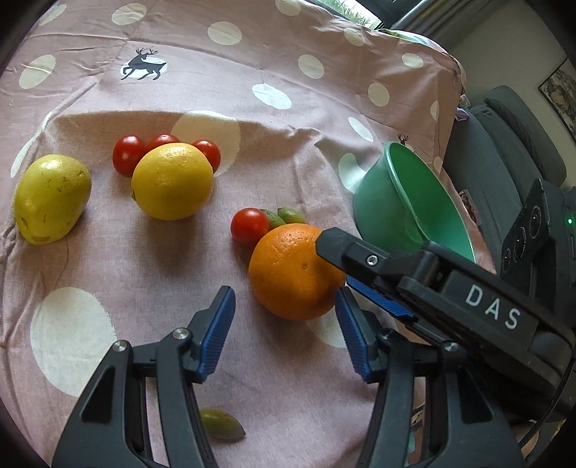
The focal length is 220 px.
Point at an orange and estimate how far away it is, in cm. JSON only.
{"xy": [297, 285], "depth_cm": 11.4}
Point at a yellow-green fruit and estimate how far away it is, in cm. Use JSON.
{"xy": [172, 179], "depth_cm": 10.9}
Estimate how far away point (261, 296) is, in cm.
12.2
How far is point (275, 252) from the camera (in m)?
0.119
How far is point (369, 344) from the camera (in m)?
0.070
